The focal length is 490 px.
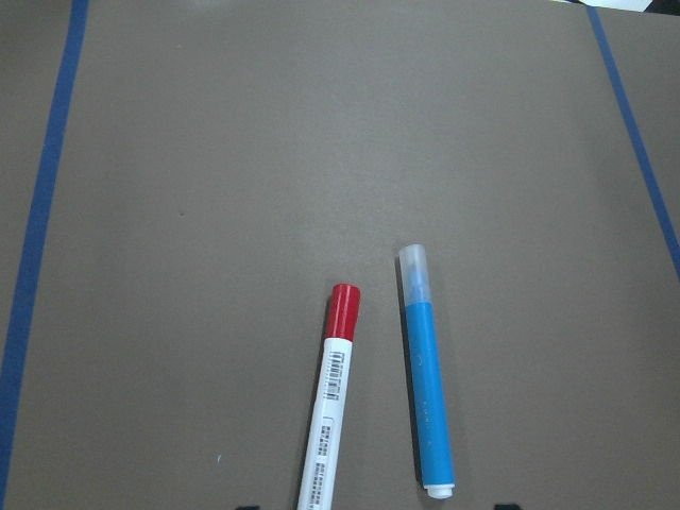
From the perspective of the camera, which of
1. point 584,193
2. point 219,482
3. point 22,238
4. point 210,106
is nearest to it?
point 219,482

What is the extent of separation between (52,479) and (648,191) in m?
0.403

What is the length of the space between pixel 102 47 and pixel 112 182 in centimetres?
10.3

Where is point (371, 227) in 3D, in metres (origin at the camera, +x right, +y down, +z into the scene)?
(0.019, -0.018, 0.301)

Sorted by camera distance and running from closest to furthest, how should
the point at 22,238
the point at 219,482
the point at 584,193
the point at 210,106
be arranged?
1. the point at 219,482
2. the point at 22,238
3. the point at 210,106
4. the point at 584,193

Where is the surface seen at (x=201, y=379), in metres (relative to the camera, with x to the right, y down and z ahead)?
(-0.070, 0.062, 0.248)

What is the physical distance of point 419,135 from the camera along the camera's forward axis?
33.7cm

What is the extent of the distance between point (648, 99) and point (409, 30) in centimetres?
20.1

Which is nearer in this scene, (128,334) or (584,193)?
(128,334)

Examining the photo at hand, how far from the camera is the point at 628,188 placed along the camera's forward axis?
35.2 cm

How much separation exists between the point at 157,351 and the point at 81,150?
0.427 ft

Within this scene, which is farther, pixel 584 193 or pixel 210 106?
pixel 584 193

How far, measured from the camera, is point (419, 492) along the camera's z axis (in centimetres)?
24.5

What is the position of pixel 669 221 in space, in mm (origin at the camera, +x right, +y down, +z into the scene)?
(233, -25, 347)

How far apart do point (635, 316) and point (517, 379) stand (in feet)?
0.318

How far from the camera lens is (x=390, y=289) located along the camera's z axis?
28.7cm

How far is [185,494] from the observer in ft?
0.743

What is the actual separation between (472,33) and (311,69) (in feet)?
0.457

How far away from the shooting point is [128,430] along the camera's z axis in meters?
0.233

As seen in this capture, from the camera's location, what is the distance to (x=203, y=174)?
0.295 meters

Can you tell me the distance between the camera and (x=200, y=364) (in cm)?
25.1

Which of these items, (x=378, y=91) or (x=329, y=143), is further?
(x=378, y=91)

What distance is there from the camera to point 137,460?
0.750ft
